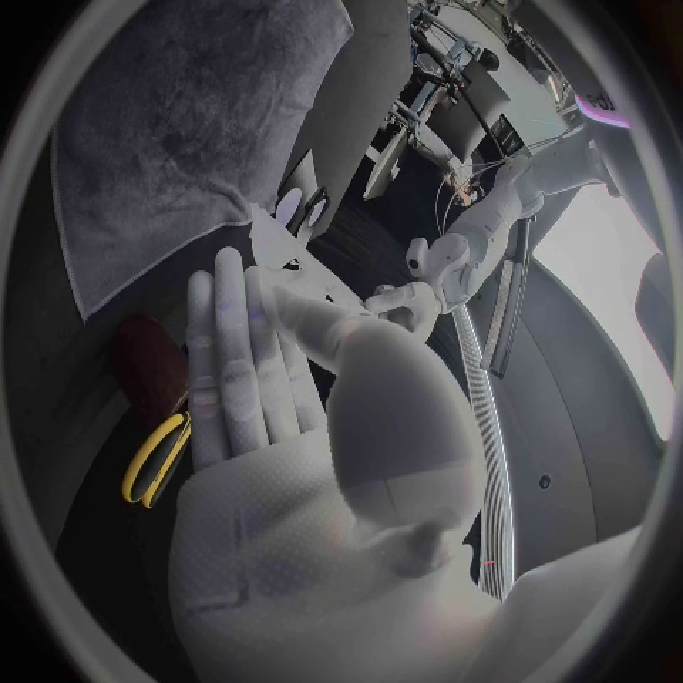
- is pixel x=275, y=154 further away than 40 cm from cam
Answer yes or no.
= No
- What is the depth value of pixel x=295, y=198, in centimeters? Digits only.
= 37.1
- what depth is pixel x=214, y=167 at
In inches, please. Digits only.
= 6.1
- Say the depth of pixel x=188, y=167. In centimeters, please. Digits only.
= 12.5
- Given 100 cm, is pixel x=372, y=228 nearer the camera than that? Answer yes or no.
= No
